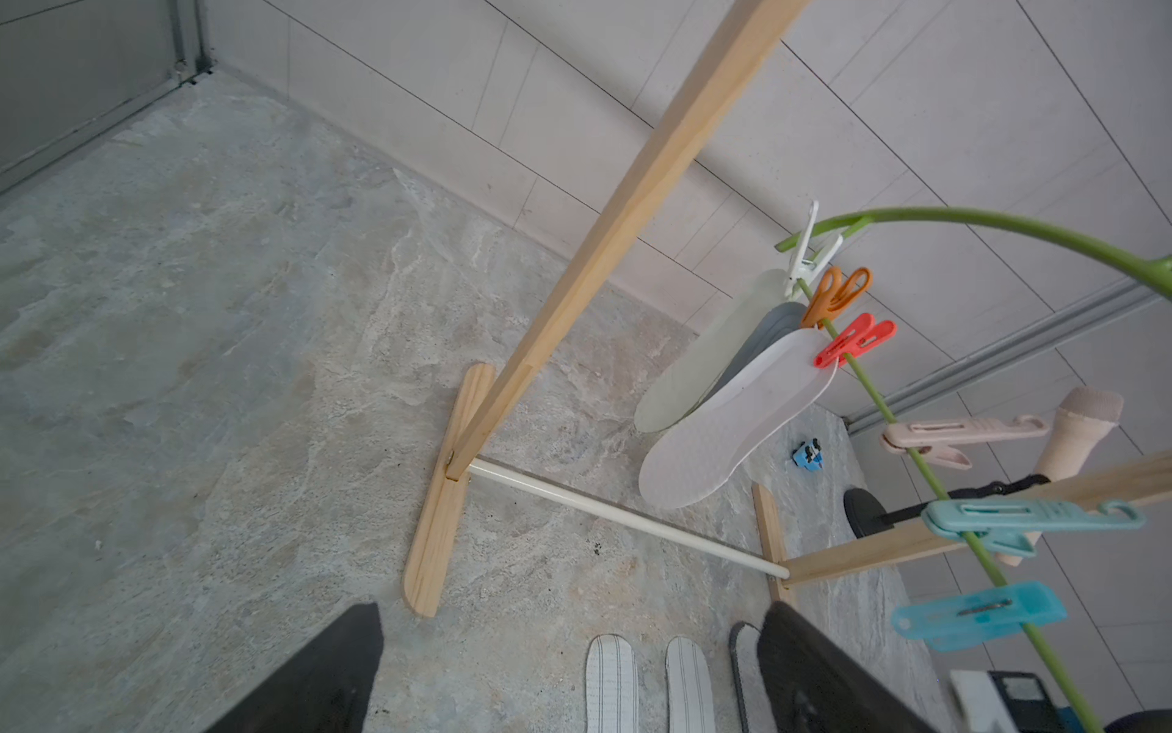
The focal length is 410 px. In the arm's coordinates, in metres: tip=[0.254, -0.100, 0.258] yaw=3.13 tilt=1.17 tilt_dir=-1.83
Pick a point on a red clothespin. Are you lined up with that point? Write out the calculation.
Red clothespin: at (864, 334)
Where the gripper would land if it went straight down: (375, 675)
Offset right in the picture: about 0.209 m
Offset up in the picture: about 0.164 m
Picture right, in the arm's axes = (cos(yaw), sin(yaw)) = (cos(3.13), sin(3.13)) = (-1.000, 0.012)
Picture up, in the arm's axes = (-sin(yaw), cos(yaw)) = (-0.012, -1.000)
Move = offset right * picture right + offset up * picture up = 0.209 * (-1.000, 0.012) + 0.164 * (-0.012, -1.000) = (-0.211, -0.161) m
Goal = tip + move = (0.254, -0.100) + (-0.211, -0.161) = (0.043, -0.261) m
Distance to move = sqrt((-0.211)^2 + (-0.161)^2) = 0.265 m
Lined up (within 0.02 m)? 0.265 >= 0.02, so no
